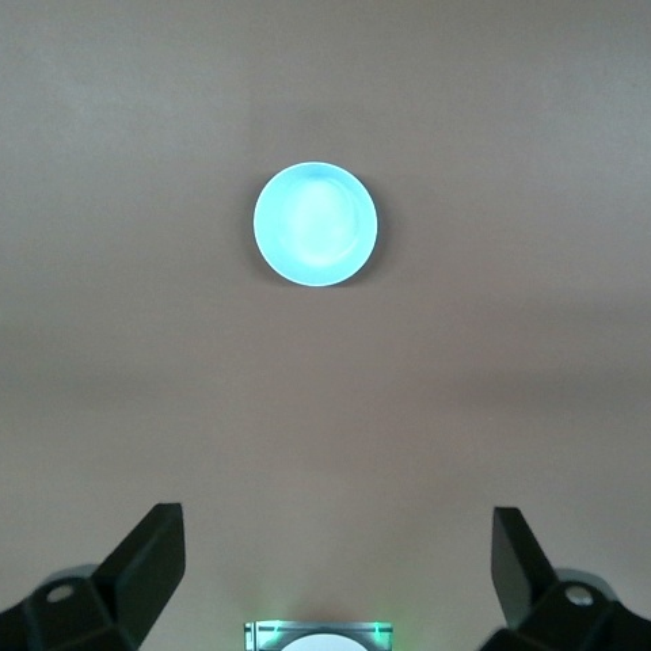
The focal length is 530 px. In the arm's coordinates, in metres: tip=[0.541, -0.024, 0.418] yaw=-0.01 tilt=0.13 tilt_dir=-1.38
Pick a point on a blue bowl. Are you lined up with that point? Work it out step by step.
Blue bowl: pixel (313, 223)
Going straight down, the gripper lands at: (353, 288)
Offset right in the picture: about -0.040 m
Offset up in the picture: about 0.071 m
Picture right, in the arm's axes = (cos(yaw), sin(yaw)) = (cos(-0.01), sin(-0.01)) = (1.000, -0.010)
Picture up, in the arm's axes = (-sin(yaw), cos(yaw)) = (0.010, 1.000)
Move = offset right * picture right + offset up * picture up = -0.040 * (1.000, -0.010) + 0.071 * (0.010, 1.000) = (-0.039, 0.071) m
Target = tip + move = (0.541, -0.024) + (-0.039, 0.071) = (0.502, 0.047) m
Distance to move = sqrt((-0.039)^2 + 0.071^2) = 0.081 m
Lined up (within 0.02 m)? 0.081 >= 0.02, so no
